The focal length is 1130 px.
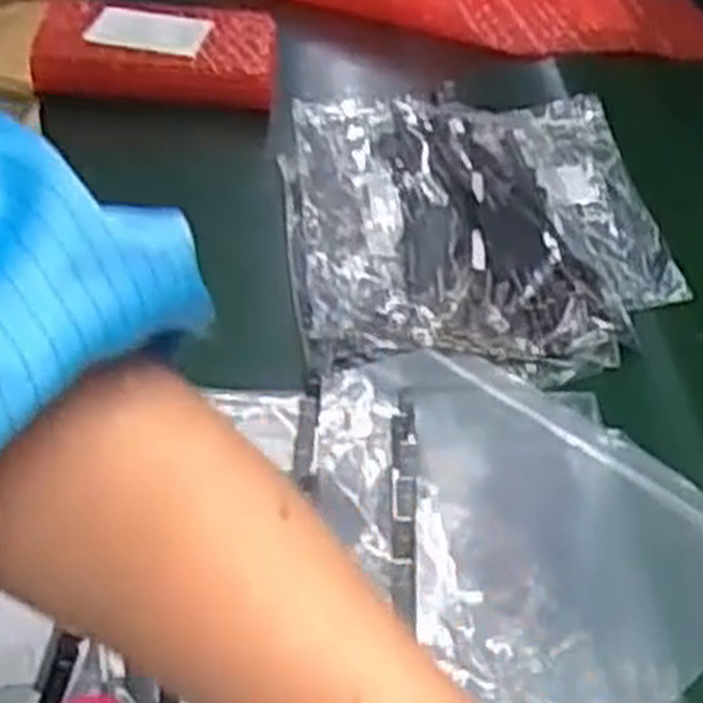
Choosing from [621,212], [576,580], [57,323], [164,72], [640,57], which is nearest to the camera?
[57,323]

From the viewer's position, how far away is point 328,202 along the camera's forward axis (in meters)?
0.627

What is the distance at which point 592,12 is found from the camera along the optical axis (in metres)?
0.935

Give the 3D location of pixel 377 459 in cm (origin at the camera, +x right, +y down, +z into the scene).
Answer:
(1.1, 4.2, 44.2)

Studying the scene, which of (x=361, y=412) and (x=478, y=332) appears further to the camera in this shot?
(x=478, y=332)

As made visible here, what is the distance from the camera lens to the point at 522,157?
688 mm

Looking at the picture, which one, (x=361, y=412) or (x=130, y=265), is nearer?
(x=130, y=265)

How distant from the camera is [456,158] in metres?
0.673

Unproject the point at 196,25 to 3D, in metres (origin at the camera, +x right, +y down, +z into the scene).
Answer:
(-0.097, -0.211, 0.754)

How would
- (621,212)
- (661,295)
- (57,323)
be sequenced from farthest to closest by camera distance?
(621,212), (661,295), (57,323)

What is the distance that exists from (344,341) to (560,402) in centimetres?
10.3

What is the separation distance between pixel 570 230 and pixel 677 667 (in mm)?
310

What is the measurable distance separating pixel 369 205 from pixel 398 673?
0.436 metres

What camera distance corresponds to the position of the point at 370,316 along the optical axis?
539 mm

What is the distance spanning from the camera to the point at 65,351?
0.651 feet

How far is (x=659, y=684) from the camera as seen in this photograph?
36.2cm

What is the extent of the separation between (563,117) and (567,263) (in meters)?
0.195

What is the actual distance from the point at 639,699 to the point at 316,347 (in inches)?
8.98

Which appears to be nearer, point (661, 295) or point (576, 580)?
point (576, 580)

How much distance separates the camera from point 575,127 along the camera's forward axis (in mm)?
737

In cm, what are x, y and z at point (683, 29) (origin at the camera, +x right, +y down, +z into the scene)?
(28.2, -27.3, 93.4)

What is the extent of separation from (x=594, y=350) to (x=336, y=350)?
12.0 centimetres

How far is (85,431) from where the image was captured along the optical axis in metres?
0.217
